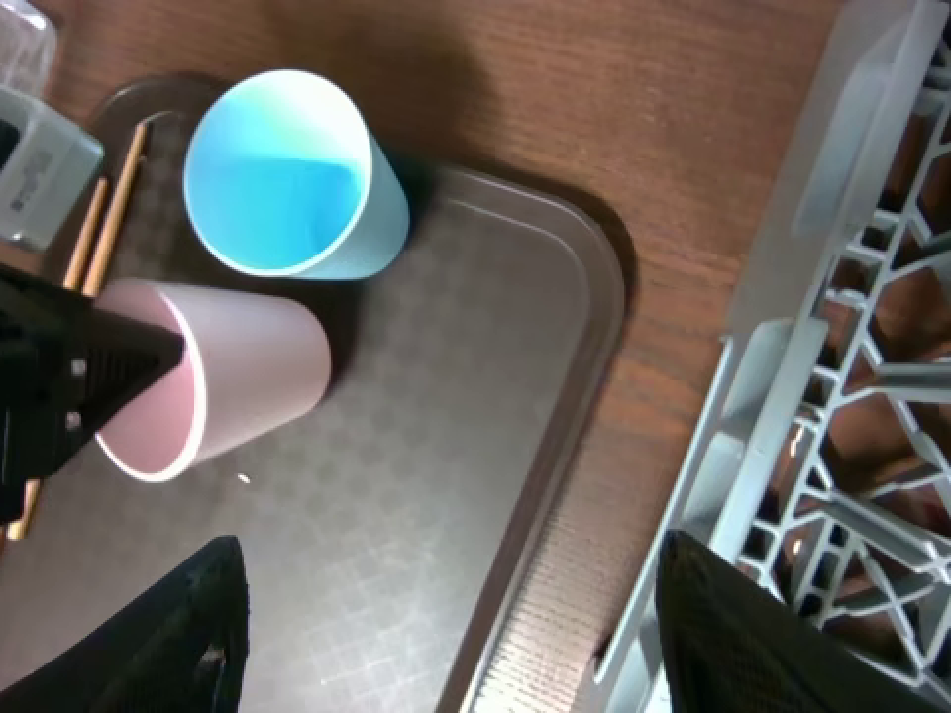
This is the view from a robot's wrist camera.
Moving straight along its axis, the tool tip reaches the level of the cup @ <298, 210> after 23 cm.
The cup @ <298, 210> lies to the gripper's left.
